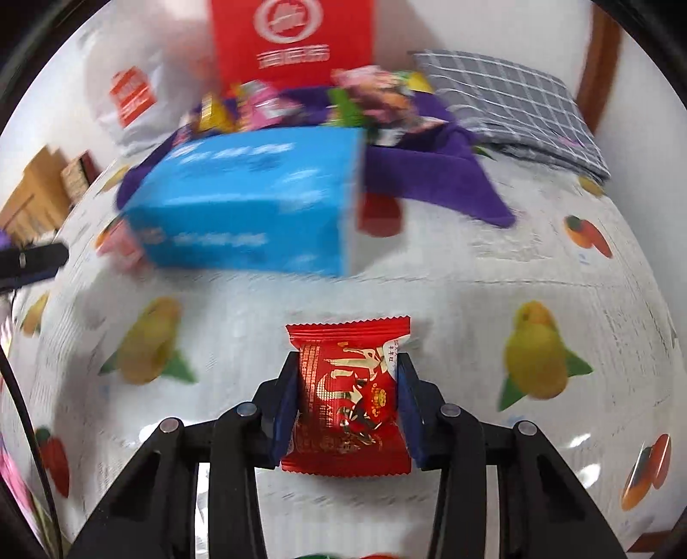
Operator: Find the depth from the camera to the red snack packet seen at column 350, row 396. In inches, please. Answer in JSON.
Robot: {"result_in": 3.8}
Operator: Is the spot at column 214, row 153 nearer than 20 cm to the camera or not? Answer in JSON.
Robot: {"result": true}
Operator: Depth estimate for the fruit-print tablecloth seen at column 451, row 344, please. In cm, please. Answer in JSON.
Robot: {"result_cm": 13.5}
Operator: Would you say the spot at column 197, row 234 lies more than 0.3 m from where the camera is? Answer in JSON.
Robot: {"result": false}
